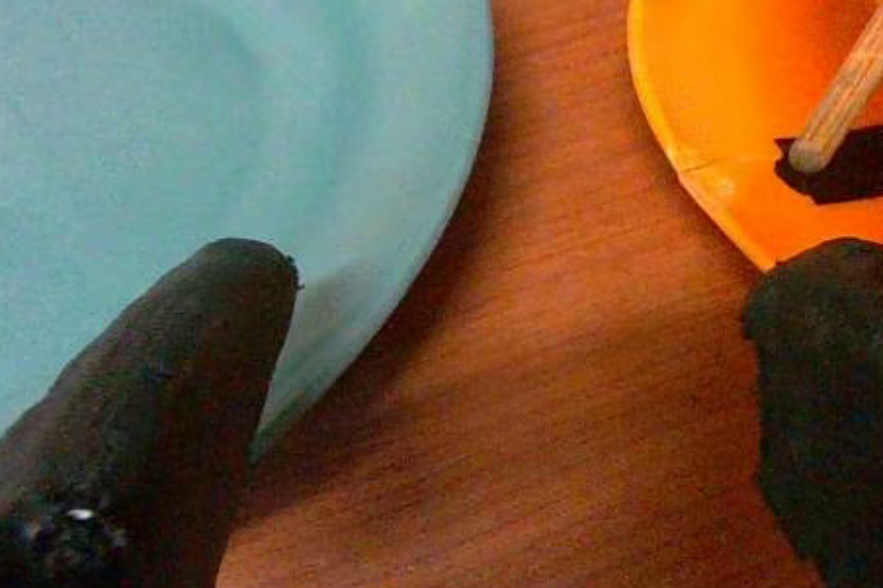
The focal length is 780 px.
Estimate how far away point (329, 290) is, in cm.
12.2
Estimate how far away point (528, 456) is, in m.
0.126
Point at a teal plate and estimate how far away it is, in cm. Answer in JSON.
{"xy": [145, 26], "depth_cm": 19.3}
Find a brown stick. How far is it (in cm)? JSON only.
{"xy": [77, 553], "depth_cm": 5.7}
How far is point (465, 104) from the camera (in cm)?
13.7
